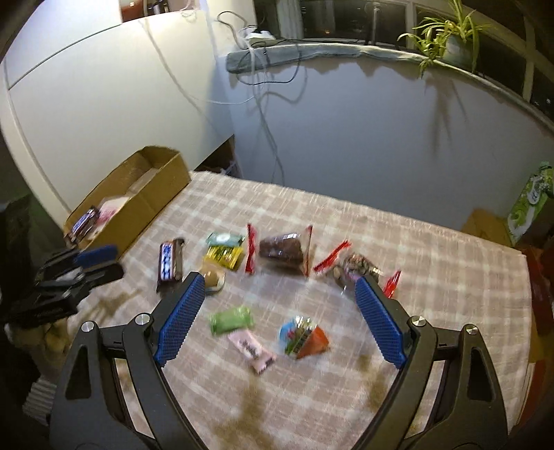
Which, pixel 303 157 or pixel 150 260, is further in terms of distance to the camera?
pixel 303 157

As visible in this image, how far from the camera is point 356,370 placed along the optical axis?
0.485 feet

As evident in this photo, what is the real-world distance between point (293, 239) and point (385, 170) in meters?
0.554

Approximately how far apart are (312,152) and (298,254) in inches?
22.24

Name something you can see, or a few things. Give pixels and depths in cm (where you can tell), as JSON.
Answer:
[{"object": "green pack", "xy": [230, 320], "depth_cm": 19.5}, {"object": "pink pack", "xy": [251, 350], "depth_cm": 17.3}, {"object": "potted plant", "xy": [450, 38]}, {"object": "colourful pouch", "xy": [305, 338], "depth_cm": 16.3}, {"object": "yellow-green pack", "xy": [223, 251], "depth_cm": 24.9}, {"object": "brown bag", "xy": [282, 249], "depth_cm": 21.4}]

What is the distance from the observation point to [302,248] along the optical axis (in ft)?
0.708

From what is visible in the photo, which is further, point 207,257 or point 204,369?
point 207,257

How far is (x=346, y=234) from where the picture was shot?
0.828 feet

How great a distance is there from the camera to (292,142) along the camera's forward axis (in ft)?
2.326

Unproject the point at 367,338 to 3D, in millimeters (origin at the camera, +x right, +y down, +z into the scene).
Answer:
(86, 116, 167)

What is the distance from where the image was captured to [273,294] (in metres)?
0.215

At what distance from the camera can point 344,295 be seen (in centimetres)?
20.2

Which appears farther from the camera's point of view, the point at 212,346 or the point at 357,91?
the point at 357,91

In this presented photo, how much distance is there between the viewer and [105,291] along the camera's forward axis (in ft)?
0.737

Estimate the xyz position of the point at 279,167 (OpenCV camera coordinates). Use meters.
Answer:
(0.006, -0.196, 0.813)

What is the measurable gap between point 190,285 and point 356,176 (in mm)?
695

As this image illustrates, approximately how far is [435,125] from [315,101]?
0.370 meters

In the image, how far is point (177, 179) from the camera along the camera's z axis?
1.118ft
